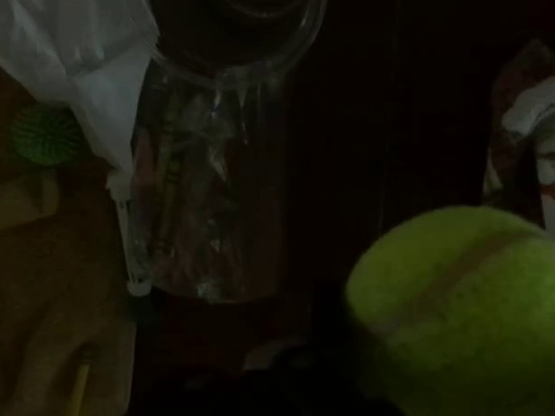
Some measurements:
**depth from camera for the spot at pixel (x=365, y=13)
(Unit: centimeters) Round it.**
40 cm

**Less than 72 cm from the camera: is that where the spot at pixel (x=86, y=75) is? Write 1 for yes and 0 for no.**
1

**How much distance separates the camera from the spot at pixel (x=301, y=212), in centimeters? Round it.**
45 cm

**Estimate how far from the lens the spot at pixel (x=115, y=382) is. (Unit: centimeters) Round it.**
53 cm

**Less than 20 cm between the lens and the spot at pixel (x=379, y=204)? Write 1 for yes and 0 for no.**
0

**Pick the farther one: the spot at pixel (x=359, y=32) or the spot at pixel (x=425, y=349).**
the spot at pixel (x=359, y=32)

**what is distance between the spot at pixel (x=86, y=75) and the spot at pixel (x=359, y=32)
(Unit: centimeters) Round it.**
16 cm

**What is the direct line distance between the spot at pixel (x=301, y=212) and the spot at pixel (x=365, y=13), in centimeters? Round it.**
14 cm

